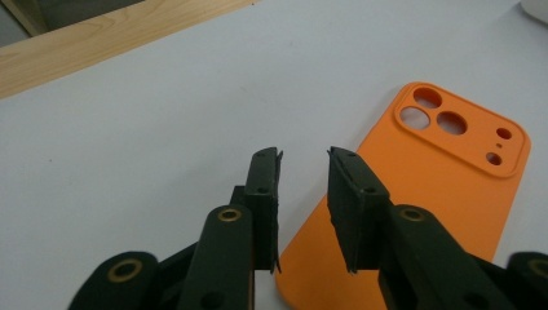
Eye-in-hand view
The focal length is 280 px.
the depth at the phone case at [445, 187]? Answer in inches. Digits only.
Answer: 5.5
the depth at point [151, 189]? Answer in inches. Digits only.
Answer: 6.0
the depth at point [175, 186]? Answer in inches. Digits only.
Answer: 6.0
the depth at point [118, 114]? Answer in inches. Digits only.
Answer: 7.1
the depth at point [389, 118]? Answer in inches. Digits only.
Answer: 6.3
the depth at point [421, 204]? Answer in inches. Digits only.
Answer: 5.3
